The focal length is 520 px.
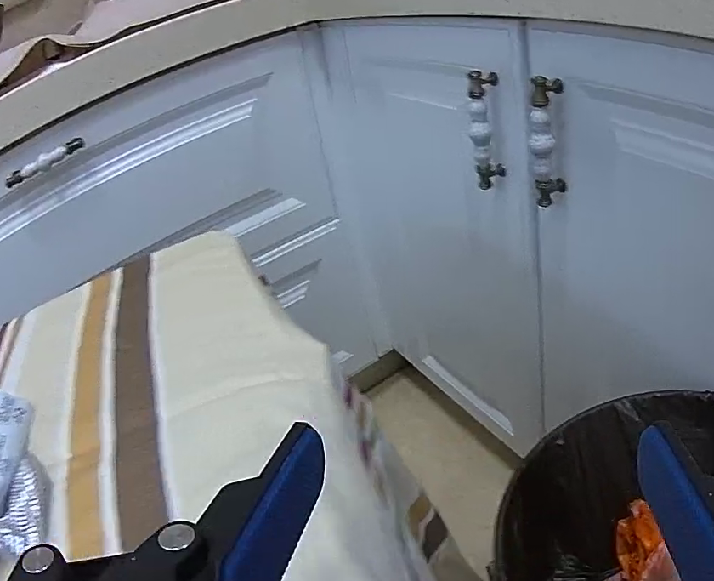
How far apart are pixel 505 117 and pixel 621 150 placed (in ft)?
0.412

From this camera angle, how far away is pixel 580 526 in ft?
1.277

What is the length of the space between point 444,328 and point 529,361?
18.6cm

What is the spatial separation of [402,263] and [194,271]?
1.521 ft

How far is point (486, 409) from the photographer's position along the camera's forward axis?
78.4 cm

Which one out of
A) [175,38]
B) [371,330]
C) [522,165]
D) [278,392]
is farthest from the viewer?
[371,330]

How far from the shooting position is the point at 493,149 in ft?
1.591

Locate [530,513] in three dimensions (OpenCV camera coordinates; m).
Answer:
(0.129, 0.176, 0.369)

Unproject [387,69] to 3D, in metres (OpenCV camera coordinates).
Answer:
(0.026, -0.263, 0.590)

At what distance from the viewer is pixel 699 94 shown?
273mm

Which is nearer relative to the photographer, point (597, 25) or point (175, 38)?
point (597, 25)

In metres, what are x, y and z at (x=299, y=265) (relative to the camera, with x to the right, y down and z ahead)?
(-0.094, -0.040, 0.851)

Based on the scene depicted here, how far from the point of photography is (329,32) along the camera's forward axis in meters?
0.670

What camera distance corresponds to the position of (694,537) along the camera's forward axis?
0.218 ft

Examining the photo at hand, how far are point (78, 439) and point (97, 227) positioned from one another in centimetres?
46.9

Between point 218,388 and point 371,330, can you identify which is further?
point 371,330

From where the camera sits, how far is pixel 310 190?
0.807 m

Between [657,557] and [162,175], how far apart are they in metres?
0.704

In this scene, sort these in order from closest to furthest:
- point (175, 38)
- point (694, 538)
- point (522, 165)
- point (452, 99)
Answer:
1. point (694, 538)
2. point (522, 165)
3. point (452, 99)
4. point (175, 38)

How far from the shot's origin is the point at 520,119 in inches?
17.13

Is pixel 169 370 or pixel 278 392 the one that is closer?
pixel 278 392

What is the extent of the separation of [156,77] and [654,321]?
64.0 cm

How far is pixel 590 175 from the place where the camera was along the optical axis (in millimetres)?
399
